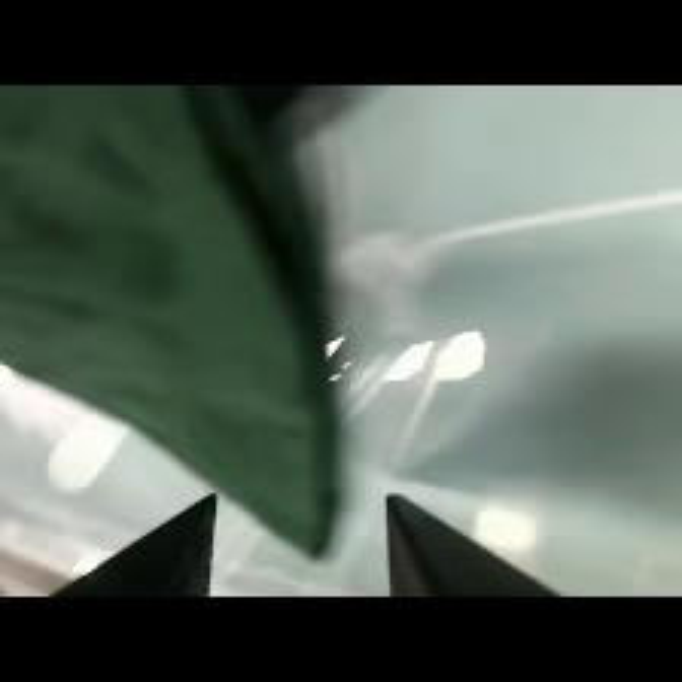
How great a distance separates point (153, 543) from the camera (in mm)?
156

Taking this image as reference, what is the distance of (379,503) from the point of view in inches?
8.01

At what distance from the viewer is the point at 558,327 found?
13.1cm

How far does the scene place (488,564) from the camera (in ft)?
0.474

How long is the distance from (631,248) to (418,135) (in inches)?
1.59

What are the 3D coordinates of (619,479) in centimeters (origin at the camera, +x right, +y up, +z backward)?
(6.8, -2.1, -14.6)

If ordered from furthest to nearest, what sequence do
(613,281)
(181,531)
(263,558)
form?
(263,558), (181,531), (613,281)

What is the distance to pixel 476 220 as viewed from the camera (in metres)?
0.127

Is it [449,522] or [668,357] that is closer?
[668,357]

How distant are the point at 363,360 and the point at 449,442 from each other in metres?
0.029

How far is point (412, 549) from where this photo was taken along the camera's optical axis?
0.166 m

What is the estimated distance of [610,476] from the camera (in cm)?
14.7

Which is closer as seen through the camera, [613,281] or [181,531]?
[613,281]

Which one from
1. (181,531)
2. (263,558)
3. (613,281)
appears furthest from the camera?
(263,558)

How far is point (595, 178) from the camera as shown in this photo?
0.362 feet

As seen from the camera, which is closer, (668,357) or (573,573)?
(668,357)

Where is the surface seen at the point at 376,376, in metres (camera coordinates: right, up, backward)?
(0.019, 0.001, -0.168)

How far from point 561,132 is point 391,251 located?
41 millimetres

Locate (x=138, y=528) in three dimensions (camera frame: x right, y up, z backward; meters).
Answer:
(-0.075, -0.071, -0.333)

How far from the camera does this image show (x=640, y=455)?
0.140m

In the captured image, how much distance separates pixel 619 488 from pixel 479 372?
38mm

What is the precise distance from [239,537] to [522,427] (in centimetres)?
15.0
